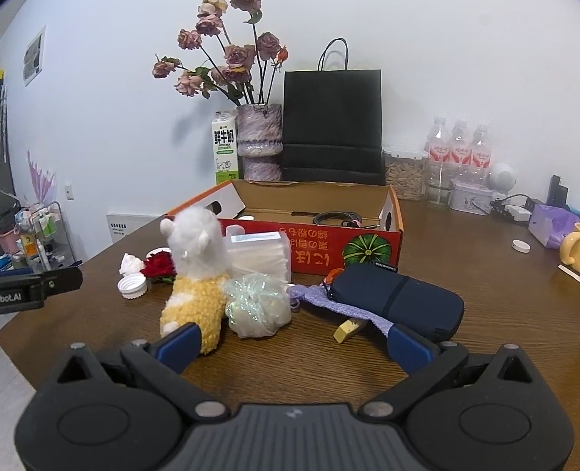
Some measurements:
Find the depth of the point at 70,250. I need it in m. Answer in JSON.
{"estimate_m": 1.480}
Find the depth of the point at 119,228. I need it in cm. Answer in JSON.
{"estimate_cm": 123.8}
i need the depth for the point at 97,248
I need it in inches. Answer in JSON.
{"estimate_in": 54.9}
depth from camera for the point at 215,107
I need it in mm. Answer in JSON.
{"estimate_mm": 867}
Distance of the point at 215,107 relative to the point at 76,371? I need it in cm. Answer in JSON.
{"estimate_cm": 95.1}
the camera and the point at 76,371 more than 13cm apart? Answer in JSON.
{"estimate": false}
